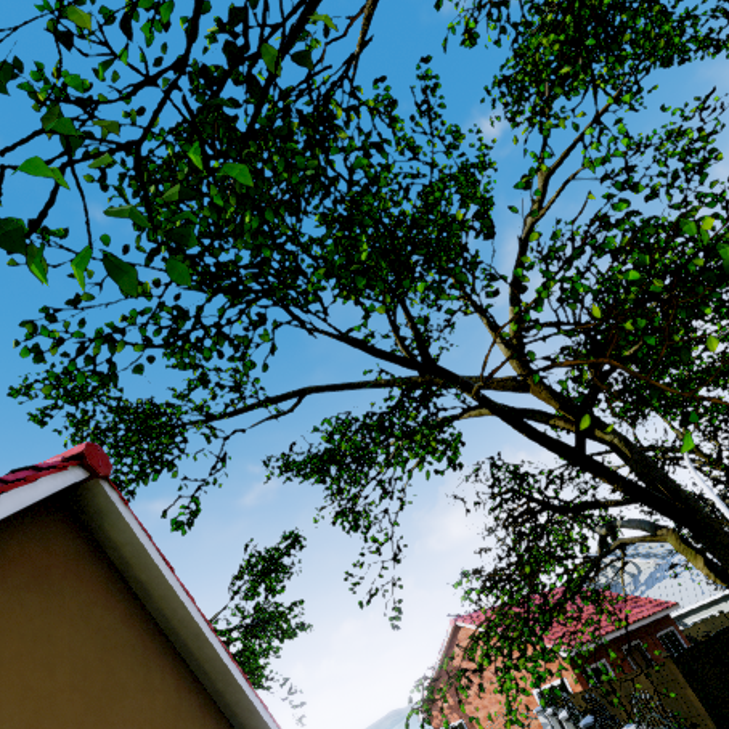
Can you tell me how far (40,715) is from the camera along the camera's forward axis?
2747 millimetres

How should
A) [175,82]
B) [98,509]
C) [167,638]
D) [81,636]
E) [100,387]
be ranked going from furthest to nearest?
[100,387] → [167,638] → [98,509] → [81,636] → [175,82]

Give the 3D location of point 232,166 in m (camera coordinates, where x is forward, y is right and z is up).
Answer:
(2.16, -0.56, 0.82)

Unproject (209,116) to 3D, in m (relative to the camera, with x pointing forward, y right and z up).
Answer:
(4.76, -1.44, 2.27)

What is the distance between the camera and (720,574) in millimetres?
8270

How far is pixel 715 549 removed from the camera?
8.18m

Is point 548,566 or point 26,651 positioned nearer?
point 26,651

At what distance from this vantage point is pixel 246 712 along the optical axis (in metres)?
4.79

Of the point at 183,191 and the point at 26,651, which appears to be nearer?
the point at 183,191

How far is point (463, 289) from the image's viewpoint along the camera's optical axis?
11842 mm

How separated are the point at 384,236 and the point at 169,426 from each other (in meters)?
8.71

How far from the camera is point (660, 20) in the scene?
999 centimetres

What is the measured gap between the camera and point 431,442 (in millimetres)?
8127

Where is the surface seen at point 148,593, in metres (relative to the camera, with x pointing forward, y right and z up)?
(4.25, -1.88, -1.99)

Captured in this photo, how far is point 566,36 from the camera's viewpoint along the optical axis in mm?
10858

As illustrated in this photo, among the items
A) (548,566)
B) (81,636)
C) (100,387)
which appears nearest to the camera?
(81,636)

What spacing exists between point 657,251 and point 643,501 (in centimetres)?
400

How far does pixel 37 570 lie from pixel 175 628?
1598 millimetres

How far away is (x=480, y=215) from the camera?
5511 millimetres

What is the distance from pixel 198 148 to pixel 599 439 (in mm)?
9523

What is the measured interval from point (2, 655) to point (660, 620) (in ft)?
107

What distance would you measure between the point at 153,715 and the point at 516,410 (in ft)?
30.1

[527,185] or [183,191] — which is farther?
[527,185]
